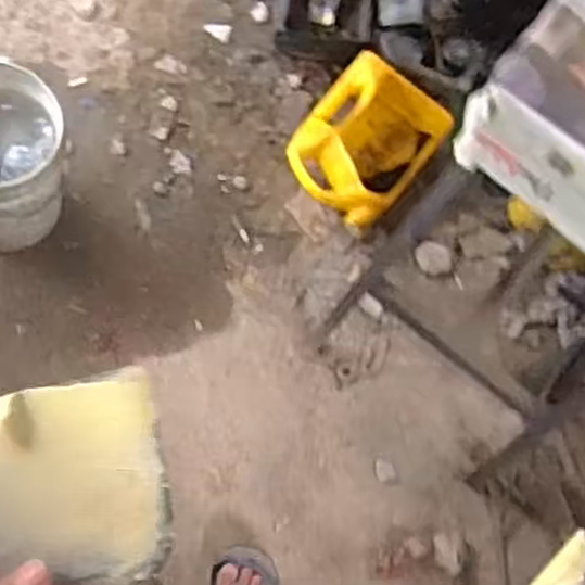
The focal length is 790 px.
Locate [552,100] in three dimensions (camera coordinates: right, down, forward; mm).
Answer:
(264, -191, 942)

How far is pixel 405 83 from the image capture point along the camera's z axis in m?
1.695

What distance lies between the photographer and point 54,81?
1.678 meters

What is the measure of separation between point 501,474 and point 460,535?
132 millimetres

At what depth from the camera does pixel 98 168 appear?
5.402 ft

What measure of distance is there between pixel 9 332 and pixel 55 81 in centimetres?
53.8

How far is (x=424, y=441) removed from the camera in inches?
60.30

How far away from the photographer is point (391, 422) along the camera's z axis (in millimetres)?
1541

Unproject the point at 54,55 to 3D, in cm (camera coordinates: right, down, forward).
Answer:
(-50.7, -49.4, 173.2)

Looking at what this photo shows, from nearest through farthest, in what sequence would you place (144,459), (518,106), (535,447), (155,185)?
(144,459)
(518,106)
(535,447)
(155,185)

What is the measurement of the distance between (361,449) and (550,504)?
340 mm

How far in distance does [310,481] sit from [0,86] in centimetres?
90.6

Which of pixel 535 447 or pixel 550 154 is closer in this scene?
pixel 550 154

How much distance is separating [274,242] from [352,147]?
25.3 centimetres

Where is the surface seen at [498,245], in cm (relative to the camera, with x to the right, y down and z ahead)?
(40.5, -8.1, 174.5)

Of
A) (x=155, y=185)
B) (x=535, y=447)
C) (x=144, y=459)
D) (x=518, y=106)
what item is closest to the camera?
(x=144, y=459)

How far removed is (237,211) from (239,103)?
23.4cm

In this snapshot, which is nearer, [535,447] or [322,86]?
[535,447]

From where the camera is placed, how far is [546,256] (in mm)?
1703

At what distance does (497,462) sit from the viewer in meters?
1.490

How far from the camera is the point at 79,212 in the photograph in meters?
1.570

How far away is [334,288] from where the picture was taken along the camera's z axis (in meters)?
1.605

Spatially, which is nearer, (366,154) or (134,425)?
(134,425)
